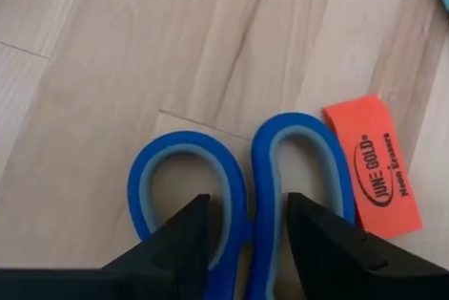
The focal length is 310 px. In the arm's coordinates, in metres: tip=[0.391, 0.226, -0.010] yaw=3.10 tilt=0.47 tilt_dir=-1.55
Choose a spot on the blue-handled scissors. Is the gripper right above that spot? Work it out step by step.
Blue-handled scissors: at (240, 194)
Where the gripper would land: (246, 204)
Error right in the picture ~ -0.002 m
Error up in the picture ~ 0.004 m
Picture right, in the arm's axes = (cos(yaw), sin(yaw)) = (cos(3.10), sin(3.10)) = (-0.999, 0.042)
Picture up, in the arm's axes = (-sin(yaw), cos(yaw)) = (-0.042, -0.999)
Move = error right * picture right + error up * picture up = -0.002 * (-0.999, 0.042) + 0.004 * (-0.042, -0.999) = (0.002, -0.004) m
New position = tip + move = (0.391, 0.226) + (0.002, -0.004) = (0.393, 0.222) m
Length of the move = sqrt(0.002**2 + (-0.004)**2) = 0.004 m
Lined up (within 0.02 m)? 0.004 < 0.02, so yes
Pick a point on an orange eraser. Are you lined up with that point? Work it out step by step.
Orange eraser: at (378, 165)
Where the gripper would land: (246, 204)
Error right in the picture ~ 0.045 m
Error up in the picture ~ 0.014 m
Picture right, in the arm's axes = (cos(yaw), sin(yaw)) = (cos(3.10), sin(3.10)) = (-0.999, 0.042)
Picture up, in the arm's axes = (-sin(yaw), cos(yaw)) = (-0.042, -0.999)
Move = error right * picture right + error up * picture up = 0.045 * (-0.999, 0.042) + 0.014 * (-0.042, -0.999) = (-0.046, -0.012) m
New position = tip + move = (0.391, 0.226) + (-0.046, -0.012) = (0.345, 0.214) m
Length of the move = sqrt((-0.046)**2 + (-0.012)**2) = 0.048 m
Lined up (within 0.02 m)? 0.048 >= 0.02, so no
